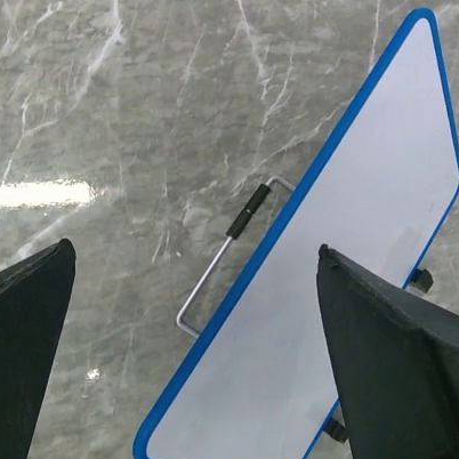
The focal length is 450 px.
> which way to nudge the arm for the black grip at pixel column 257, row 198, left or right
Right.
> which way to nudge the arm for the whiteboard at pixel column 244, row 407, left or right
Right.
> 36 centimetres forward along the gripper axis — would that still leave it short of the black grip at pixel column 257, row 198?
Nope.
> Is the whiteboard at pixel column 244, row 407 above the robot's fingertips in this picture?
Nope.
